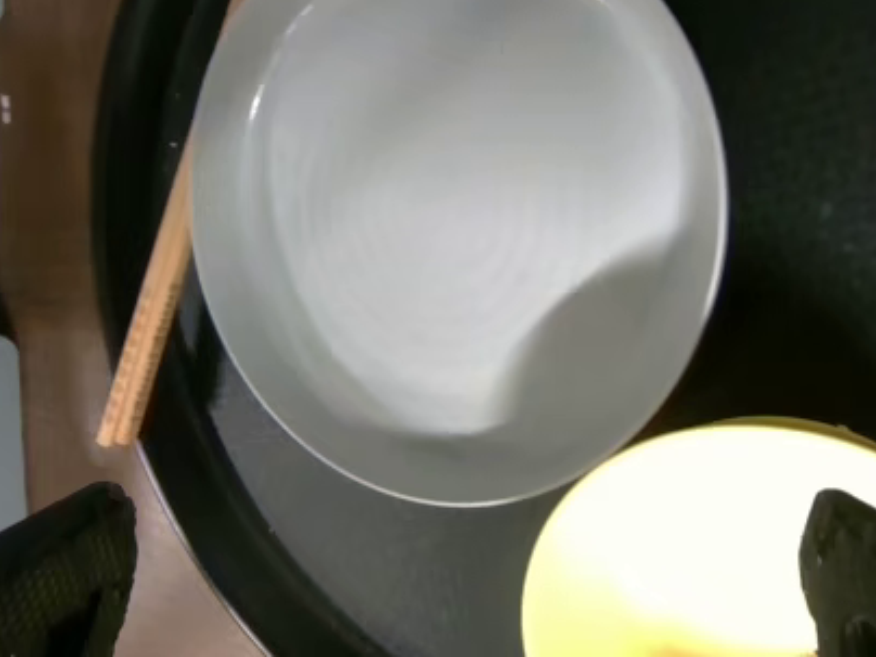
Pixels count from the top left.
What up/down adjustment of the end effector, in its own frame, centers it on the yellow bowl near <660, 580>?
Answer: Shift 0.089 m down.
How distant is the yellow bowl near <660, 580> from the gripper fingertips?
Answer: That's about 0.125 m.
